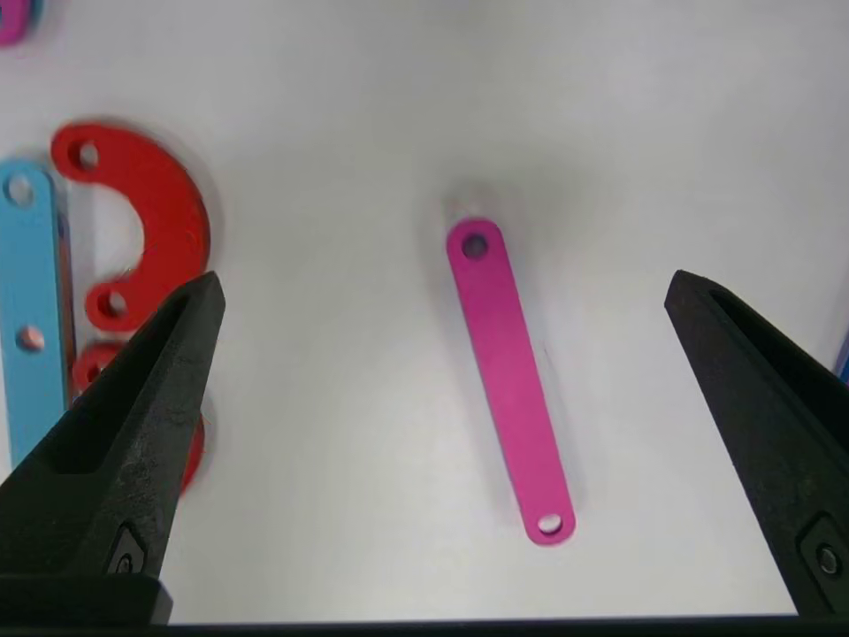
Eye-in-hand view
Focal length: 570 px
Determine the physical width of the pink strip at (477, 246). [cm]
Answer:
2 cm
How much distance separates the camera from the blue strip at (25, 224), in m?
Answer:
0.18 m
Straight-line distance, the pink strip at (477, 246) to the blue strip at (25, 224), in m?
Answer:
0.15 m
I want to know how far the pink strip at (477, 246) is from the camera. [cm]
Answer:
20 cm
